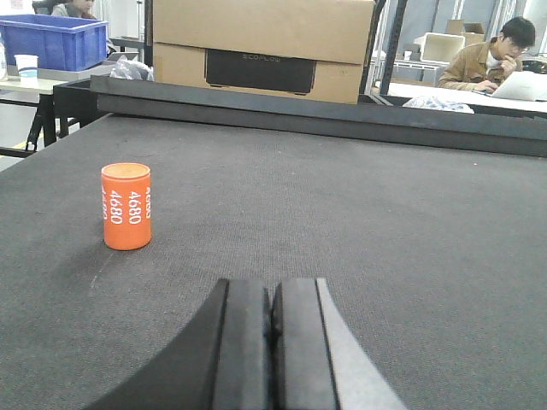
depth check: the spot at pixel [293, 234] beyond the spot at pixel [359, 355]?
Yes.
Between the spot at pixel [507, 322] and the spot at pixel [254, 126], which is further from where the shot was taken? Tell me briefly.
The spot at pixel [254, 126] is deeper.
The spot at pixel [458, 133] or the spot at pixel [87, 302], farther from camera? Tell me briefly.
I think the spot at pixel [458, 133].
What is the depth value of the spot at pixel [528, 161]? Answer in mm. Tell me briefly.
Estimated at 888 millimetres.
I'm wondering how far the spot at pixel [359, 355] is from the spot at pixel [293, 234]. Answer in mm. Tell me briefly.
Estimated: 404 millimetres.
